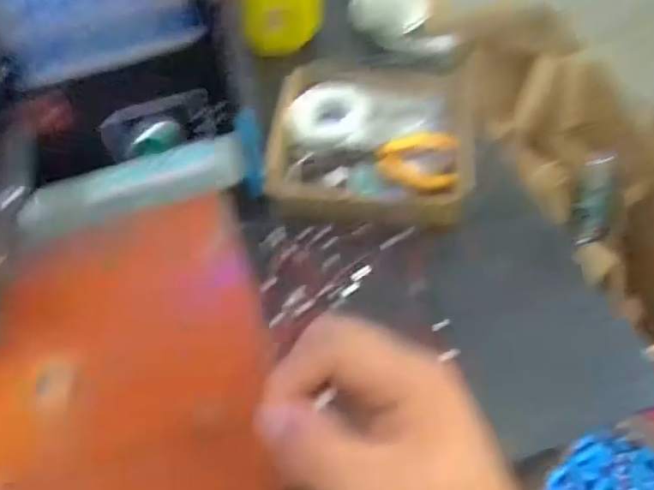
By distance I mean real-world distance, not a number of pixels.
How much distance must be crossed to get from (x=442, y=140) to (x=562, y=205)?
1.648 feet

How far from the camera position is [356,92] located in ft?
1.635

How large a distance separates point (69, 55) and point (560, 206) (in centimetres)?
78.7

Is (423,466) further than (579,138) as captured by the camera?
No

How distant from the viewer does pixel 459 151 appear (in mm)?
459

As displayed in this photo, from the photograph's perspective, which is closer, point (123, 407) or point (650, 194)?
point (123, 407)

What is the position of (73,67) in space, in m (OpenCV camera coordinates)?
(-0.142, -0.099, 0.296)

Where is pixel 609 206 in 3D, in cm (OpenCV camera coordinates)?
(48.4, -6.6, 94.3)

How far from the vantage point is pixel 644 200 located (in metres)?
0.883

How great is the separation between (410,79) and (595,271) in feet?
1.704

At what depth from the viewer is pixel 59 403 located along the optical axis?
30.5cm

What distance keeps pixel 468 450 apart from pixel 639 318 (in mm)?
772

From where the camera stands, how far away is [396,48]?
0.585 metres

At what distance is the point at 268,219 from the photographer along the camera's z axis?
0.472 meters

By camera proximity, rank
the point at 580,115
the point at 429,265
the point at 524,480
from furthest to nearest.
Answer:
1. the point at 580,115
2. the point at 524,480
3. the point at 429,265

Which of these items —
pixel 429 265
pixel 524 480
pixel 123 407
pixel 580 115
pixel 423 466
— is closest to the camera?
pixel 423 466

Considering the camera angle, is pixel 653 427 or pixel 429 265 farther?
pixel 653 427

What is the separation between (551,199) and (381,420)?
0.774 m

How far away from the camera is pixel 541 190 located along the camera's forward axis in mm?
892

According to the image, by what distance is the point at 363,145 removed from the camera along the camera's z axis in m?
0.484

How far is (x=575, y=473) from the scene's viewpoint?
2.659ft

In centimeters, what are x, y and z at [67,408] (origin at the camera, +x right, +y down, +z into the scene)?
(-15.1, 9.5, 30.8)

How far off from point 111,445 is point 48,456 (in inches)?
1.47
